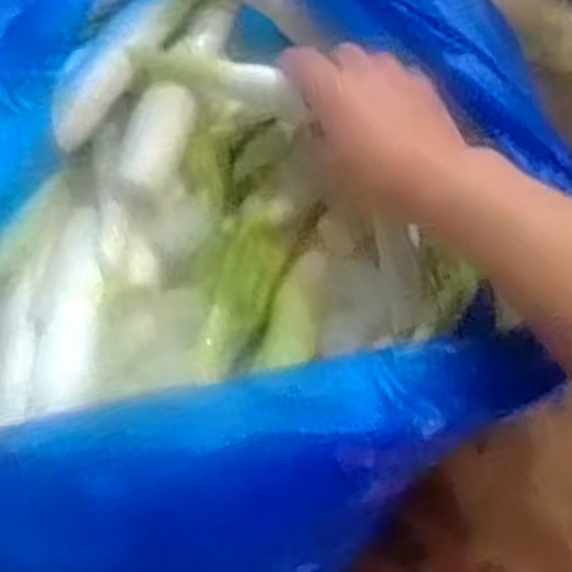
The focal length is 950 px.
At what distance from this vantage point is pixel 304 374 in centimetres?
45.4

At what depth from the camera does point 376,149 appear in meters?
0.503

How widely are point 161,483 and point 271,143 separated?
0.256 meters

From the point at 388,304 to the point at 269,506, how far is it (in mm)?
168

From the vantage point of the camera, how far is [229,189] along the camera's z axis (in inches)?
24.82

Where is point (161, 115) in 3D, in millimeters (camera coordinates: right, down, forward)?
(-77, -107, 588)

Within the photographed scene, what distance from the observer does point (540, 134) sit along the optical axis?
549mm

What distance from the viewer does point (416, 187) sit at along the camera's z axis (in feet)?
1.581

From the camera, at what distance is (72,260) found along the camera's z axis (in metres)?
0.593

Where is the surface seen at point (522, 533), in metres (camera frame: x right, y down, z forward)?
(0.146, 0.151, 0.596)

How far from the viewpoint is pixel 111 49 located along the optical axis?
22.85 inches

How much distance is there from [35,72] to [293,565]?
308 millimetres

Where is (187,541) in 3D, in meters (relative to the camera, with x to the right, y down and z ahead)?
(-0.044, 0.115, 0.450)

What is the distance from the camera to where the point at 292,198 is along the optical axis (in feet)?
2.036

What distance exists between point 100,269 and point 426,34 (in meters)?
0.246

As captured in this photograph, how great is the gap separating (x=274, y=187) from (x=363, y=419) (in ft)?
0.704

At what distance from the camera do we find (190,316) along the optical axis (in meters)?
0.592

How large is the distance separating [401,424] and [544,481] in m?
0.184
